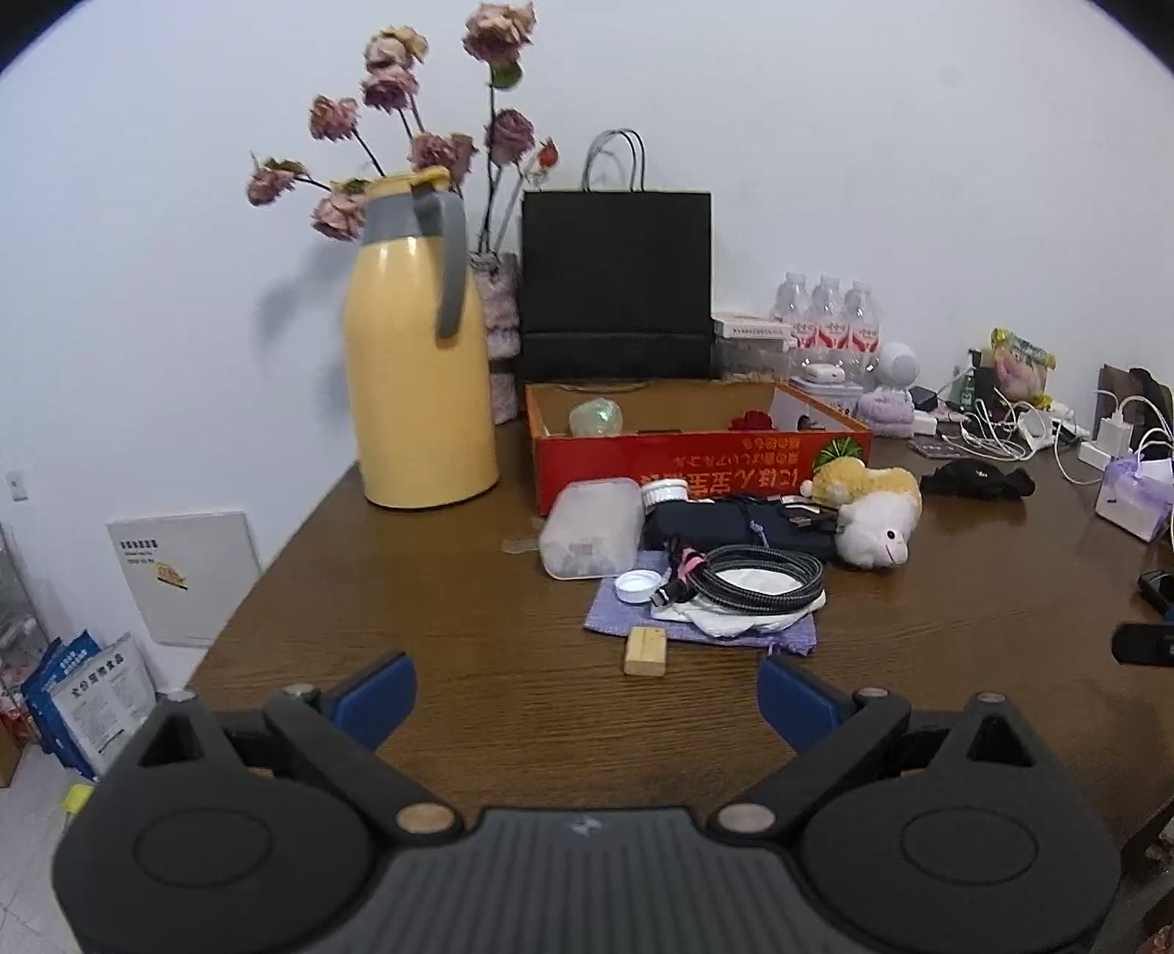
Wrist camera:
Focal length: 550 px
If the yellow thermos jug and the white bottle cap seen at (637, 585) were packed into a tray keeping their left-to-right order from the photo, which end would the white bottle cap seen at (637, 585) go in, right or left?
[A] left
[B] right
[B] right

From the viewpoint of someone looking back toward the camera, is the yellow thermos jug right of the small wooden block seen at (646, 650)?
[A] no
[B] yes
[B] yes

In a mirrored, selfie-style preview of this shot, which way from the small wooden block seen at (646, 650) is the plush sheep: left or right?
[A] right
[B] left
[B] left

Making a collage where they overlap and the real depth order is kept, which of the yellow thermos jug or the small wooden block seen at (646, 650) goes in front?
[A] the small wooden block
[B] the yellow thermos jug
[A] the small wooden block

